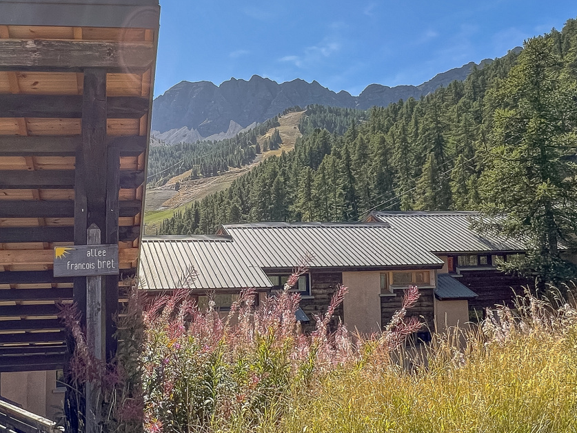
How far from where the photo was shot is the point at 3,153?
4.05 meters

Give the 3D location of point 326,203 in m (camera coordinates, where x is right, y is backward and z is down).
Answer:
(3.46, -68.47, -1.66)

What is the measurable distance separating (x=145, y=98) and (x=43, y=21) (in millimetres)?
947

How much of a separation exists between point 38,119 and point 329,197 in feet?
213

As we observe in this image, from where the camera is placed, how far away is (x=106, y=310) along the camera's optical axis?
393 cm

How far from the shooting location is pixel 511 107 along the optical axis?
29.8 m

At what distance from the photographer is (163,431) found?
384 cm

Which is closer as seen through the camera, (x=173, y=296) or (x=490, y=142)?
(x=173, y=296)

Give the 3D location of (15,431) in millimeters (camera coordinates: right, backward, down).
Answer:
(-6777, -13730, 5337)

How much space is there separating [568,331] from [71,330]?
4.74m

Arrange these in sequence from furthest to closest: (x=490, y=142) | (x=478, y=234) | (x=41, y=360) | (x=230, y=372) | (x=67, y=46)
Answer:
(x=490, y=142), (x=478, y=234), (x=41, y=360), (x=230, y=372), (x=67, y=46)

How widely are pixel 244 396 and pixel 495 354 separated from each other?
1.95 m

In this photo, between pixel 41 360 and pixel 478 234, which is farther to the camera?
pixel 478 234

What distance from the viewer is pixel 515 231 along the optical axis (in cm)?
2744

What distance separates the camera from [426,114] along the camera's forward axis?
7332 cm

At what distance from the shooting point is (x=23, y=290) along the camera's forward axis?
647 centimetres

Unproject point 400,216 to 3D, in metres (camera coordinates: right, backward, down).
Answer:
(5.07, -31.17, -0.11)

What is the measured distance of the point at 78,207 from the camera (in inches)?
150

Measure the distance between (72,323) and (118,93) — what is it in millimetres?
1614

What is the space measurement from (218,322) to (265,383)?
0.71m

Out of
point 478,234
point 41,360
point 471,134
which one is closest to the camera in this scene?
point 41,360

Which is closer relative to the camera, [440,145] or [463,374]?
[463,374]

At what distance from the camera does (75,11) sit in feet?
10.9
